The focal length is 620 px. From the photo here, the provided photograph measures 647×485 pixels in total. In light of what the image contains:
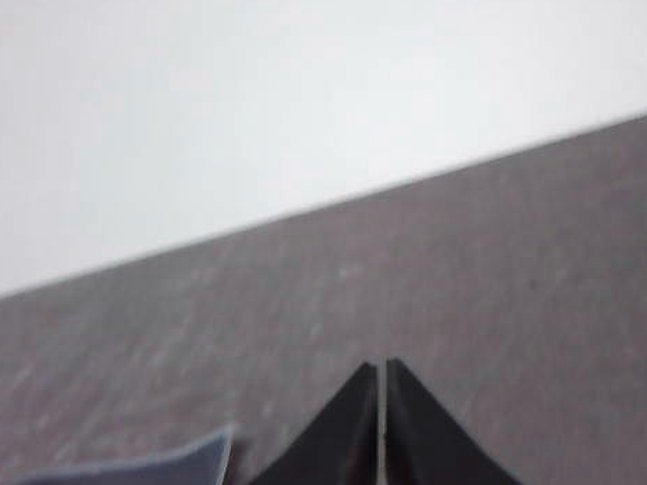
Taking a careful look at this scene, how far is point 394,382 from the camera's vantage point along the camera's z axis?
0.115 metres

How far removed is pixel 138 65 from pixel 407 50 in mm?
297

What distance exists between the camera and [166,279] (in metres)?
0.754

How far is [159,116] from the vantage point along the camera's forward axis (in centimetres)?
74.1

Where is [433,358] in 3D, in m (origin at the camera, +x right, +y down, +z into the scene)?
(0.080, 0.085, 0.451)

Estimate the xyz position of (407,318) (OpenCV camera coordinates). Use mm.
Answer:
(68, 62, 507)

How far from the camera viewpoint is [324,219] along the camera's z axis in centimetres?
74.4

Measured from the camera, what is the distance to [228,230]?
2.637ft

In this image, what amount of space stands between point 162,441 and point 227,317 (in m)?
0.158

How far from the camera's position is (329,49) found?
2.232 feet

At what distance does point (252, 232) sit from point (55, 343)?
0.246m

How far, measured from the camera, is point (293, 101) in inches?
28.09

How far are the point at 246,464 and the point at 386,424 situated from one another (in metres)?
0.350

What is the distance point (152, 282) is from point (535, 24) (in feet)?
1.709

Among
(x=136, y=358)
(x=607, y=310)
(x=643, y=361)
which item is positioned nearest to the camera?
(x=643, y=361)

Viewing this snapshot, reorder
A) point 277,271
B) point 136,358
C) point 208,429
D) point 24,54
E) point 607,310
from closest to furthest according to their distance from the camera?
point 607,310, point 208,429, point 136,358, point 277,271, point 24,54

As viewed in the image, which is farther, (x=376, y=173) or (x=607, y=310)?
(x=376, y=173)

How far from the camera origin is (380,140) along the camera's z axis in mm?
723

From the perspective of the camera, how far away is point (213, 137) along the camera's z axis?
0.745 meters

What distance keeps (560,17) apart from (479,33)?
8.6 centimetres

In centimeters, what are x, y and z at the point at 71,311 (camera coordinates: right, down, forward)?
(-29.5, 8.1, 77.0)

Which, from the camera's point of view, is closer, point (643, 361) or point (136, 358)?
point (643, 361)

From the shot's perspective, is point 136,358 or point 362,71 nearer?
point 136,358
